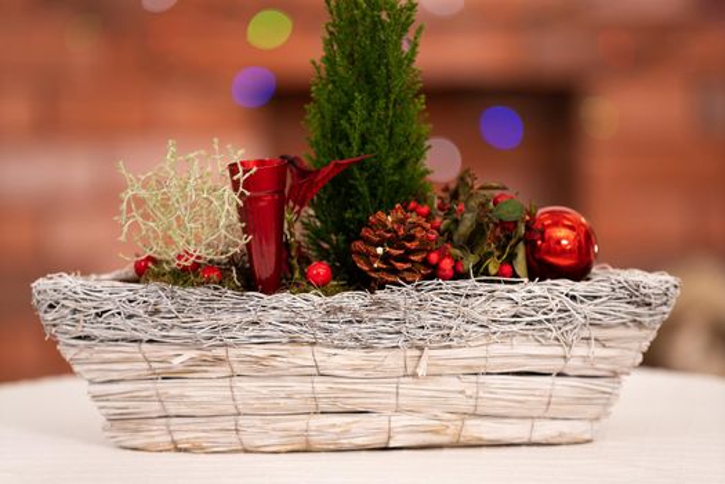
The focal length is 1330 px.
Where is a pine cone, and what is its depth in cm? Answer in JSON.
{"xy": [395, 246], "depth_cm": 85.7}
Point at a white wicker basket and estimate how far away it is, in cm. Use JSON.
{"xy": [354, 363], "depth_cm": 84.2}
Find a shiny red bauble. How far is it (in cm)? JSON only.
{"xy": [559, 245], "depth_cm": 88.3}
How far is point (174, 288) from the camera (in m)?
0.850
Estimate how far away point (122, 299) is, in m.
0.848
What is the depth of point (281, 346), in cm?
84.1
